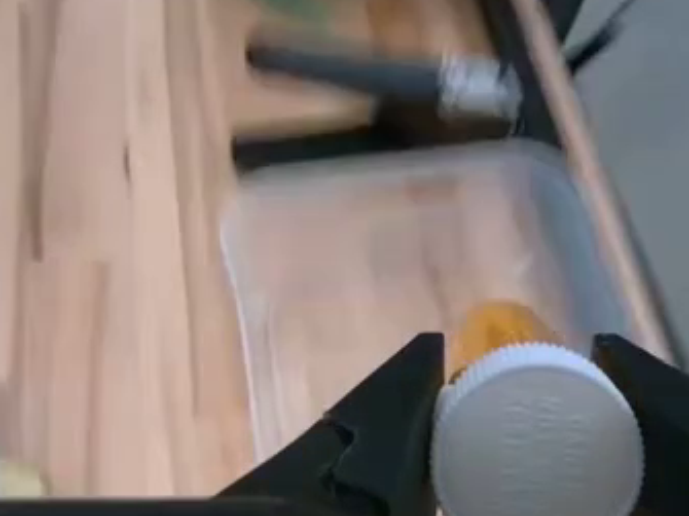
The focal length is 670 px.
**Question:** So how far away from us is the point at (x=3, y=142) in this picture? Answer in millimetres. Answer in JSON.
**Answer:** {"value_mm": 347}

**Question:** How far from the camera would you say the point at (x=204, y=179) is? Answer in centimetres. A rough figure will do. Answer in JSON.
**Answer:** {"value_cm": 34}

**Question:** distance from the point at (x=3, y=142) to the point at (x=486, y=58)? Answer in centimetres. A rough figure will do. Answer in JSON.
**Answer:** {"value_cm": 25}

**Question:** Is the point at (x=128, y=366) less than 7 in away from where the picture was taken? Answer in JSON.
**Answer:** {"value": false}

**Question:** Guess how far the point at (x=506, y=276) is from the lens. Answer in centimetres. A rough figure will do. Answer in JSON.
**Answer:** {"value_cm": 32}

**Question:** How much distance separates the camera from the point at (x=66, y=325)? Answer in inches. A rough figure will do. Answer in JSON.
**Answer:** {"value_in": 12}

